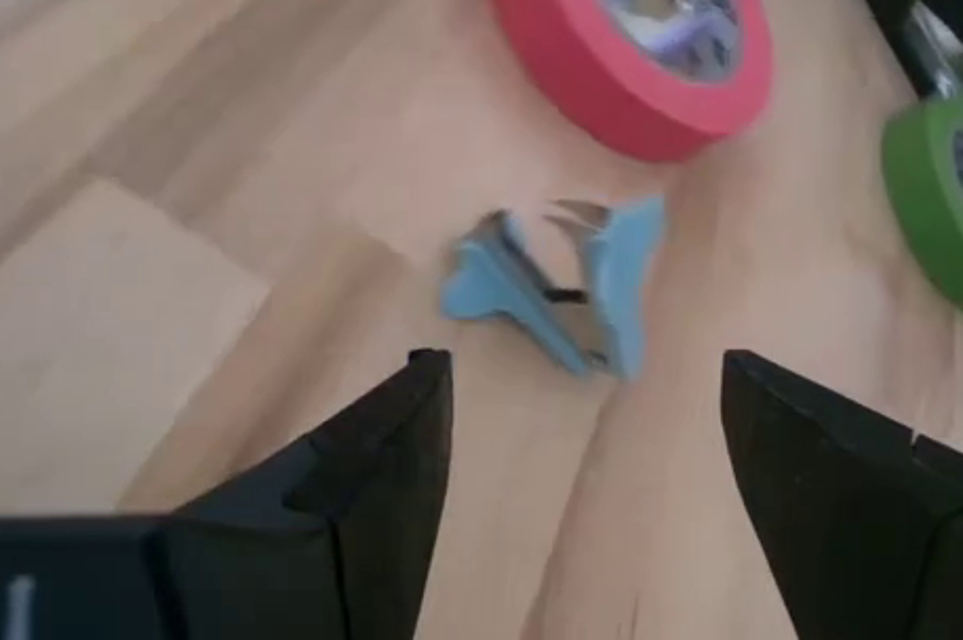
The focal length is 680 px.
Question: Cutting away the image from the top down, is the red roll at [658, 114] gone before the teal staple remover at [616, 230]?
Answer: yes

Question: If someone viewed this photo upside down, would the red roll at [658, 114] look higher than the teal staple remover at [616, 230] to them?
Answer: no

